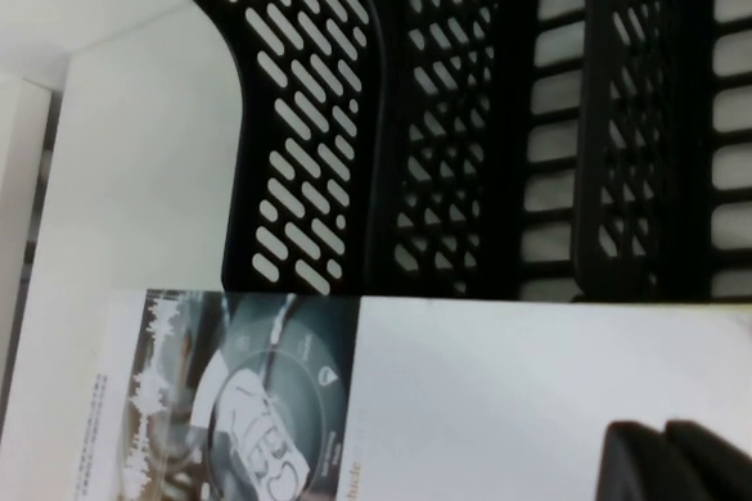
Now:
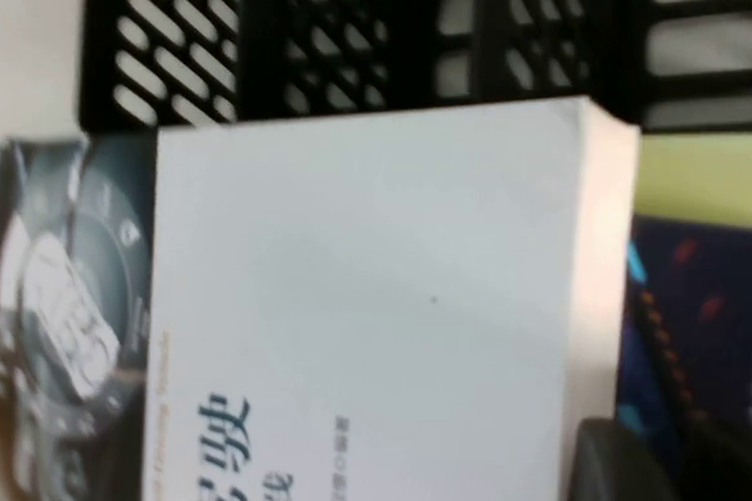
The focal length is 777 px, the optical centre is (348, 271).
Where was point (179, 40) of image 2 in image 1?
[302, 216]
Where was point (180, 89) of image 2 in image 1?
[300, 254]
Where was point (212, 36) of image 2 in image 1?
[328, 212]
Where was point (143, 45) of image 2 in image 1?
[276, 221]
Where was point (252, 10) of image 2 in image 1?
[383, 196]
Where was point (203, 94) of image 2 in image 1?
[317, 257]
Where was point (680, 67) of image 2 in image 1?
[742, 241]
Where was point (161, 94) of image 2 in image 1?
[287, 260]
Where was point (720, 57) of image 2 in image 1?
out of view
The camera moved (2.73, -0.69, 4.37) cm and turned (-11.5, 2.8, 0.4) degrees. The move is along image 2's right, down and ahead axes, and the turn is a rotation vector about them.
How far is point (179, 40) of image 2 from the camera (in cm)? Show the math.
In image 1: (302, 216)
Lens distortion: small
Corrected for the turn = (302, 216) rotated by (11.5, -2.8, -0.4) degrees = (260, 55)
Disparity in x = 260 - 179 = 81 px
Pixels from centre = 260 - 348 = -88 px
Depth = (focal length * move right - pixels from centre * move ahead) / disparity = (777 * 2.73 - (-88) * 4.37) / 81 = (2121.21 - (-384.56)) / 81 = 2505.77 / 81 = 30.9 cm
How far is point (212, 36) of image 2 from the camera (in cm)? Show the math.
In image 1: (328, 212)
Lens distortion: small
Corrected for the turn = (328, 212) rotated by (11.5, -2.8, -0.4) degrees = (287, 50)
Disparity in x = 287 - 212 = 75 px
Pixels from centre = 287 - 348 = -61 px
Depth = (focal length * move right - pixels from centre * move ahead) / disparity = (777 * 2.73 - (-61) * 4.37) / 75 = (2121.21 - (-266.57)) / 75 = 2387.78 / 75 = 31.8 cm
